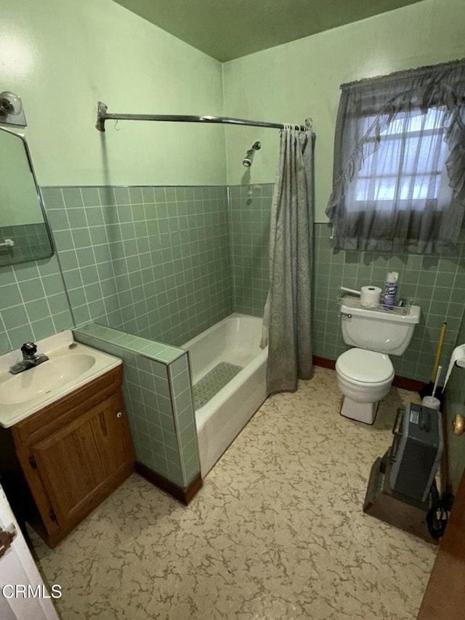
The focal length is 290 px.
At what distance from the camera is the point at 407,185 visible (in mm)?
1868

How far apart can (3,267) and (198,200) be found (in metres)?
1.39

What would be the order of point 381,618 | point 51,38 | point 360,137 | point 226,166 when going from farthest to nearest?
point 226,166 → point 360,137 → point 51,38 → point 381,618

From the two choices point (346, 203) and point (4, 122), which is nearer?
point (4, 122)

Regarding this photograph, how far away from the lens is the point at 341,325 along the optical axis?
2.19 meters

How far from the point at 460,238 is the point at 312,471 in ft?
5.61

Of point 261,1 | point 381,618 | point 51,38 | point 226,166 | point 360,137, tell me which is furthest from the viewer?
point 226,166

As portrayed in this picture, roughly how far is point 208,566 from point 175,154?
7.68ft

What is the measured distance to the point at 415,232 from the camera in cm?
194

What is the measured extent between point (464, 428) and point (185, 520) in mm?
1351

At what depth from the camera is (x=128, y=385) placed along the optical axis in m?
1.47

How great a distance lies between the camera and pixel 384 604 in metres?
1.14

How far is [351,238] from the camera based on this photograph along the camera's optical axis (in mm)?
2156

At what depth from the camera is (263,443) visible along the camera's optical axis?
74.7 inches

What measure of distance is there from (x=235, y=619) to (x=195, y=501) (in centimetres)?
52

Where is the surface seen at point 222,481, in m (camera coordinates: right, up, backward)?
(-0.06, -0.98, -1.66)

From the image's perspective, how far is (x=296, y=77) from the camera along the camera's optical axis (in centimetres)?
202

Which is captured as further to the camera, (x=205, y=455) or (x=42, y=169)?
(x=205, y=455)

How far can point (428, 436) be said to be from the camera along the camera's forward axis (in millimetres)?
1271

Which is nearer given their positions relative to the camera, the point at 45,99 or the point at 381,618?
the point at 381,618

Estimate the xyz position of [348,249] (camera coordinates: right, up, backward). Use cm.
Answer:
(88, 46, -221)

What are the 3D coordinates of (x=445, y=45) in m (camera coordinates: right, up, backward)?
(1.19, 1.47, -1.62)

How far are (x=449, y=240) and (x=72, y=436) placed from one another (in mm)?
2368
